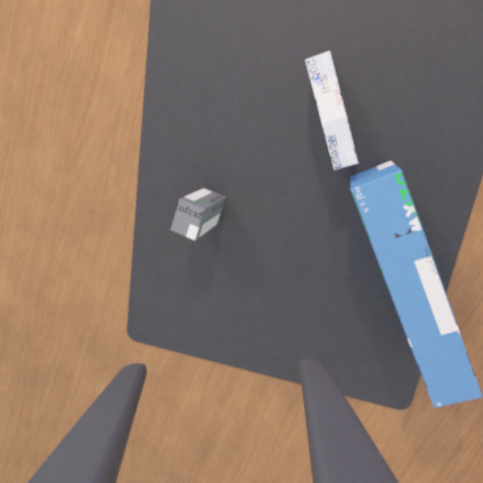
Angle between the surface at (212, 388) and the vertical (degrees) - 90 deg
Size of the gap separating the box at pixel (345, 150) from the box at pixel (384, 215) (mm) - 12 mm
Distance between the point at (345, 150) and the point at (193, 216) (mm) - 123 mm
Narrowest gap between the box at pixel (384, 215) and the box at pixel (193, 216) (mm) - 109 mm
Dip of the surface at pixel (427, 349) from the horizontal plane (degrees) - 0 deg
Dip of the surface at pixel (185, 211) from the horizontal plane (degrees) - 0 deg
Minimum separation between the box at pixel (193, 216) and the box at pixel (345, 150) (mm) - 100 mm
